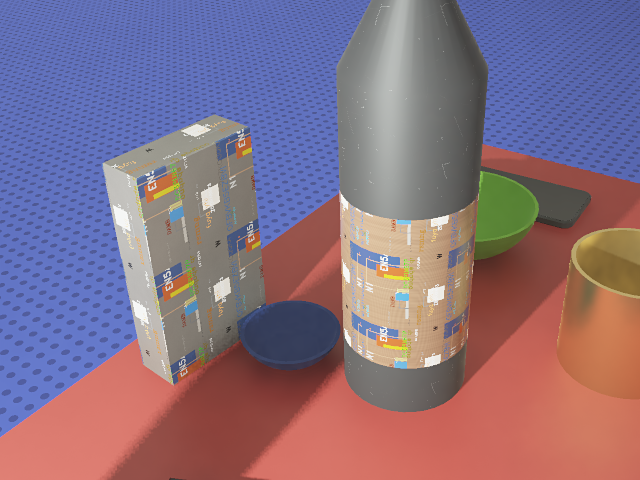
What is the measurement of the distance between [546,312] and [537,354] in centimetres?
5.4

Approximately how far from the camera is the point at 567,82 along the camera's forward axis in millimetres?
3292

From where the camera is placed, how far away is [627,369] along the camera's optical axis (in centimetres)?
54.2

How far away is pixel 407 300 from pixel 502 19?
380.0cm

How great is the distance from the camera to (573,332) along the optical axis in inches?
22.07

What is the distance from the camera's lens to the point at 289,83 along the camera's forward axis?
3398 mm

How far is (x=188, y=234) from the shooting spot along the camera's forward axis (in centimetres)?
54.3

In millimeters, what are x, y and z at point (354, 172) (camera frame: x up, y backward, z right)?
(40, -473, 20)

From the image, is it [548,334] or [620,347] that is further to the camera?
[548,334]

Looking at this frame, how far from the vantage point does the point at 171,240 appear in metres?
0.532

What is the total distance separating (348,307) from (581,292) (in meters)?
0.158

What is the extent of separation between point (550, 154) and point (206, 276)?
2.372 metres

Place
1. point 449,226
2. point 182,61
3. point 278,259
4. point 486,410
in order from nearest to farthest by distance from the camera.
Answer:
point 449,226, point 486,410, point 278,259, point 182,61

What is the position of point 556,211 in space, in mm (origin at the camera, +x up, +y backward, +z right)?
(27, -756, 223)

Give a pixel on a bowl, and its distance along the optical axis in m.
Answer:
(290,334), 0.623 m

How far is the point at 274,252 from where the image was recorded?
2.393ft

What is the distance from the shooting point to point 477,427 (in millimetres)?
539

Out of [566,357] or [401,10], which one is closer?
[401,10]
